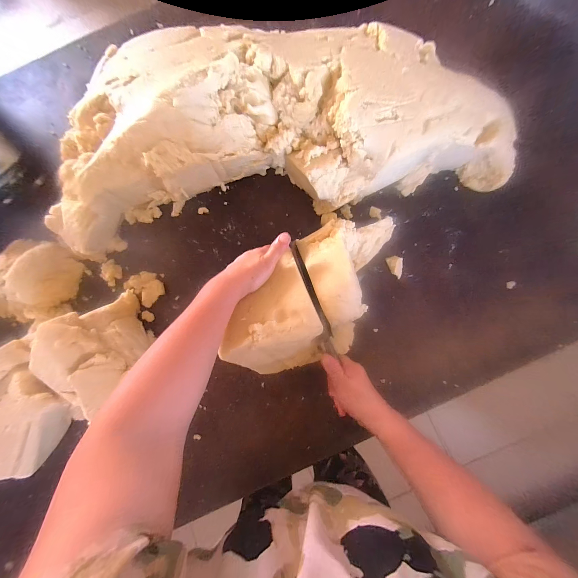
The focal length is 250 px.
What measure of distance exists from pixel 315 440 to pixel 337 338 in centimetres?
20.7

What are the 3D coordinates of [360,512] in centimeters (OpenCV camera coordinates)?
(8.0, 24.7, 27.6)

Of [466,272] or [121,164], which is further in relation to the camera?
[466,272]

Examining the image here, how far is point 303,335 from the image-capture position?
1.262ft

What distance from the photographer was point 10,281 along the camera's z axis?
1.576 ft

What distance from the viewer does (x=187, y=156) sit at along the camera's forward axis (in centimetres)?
41.6

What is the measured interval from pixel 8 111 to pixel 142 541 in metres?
0.958

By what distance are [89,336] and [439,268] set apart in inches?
26.09

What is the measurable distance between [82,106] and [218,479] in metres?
0.727

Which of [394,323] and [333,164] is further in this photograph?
[394,323]

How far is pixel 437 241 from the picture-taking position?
1.703 feet

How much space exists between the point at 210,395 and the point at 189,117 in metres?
0.496

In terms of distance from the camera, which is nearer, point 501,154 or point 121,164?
point 121,164

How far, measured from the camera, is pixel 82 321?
1.382ft

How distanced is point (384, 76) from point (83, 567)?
64.5 centimetres

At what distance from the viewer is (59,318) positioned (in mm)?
402

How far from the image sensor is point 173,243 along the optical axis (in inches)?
21.50

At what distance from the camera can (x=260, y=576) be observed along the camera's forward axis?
20.2 cm

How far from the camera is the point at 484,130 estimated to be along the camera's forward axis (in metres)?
0.450

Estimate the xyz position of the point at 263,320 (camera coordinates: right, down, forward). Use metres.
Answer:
(-0.037, 0.045, 0.364)

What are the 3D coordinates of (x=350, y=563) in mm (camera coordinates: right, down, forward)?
(54, 241, 219)
